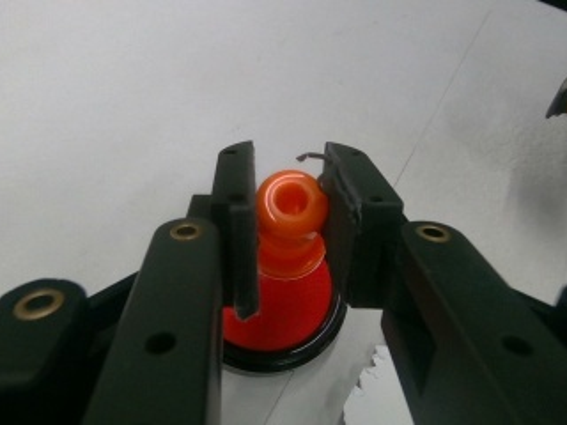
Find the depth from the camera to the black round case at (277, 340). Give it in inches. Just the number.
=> 5.4
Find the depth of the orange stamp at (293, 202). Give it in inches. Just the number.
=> 4.1
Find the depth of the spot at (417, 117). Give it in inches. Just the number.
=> 9.5
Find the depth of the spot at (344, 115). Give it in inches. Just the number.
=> 9.0
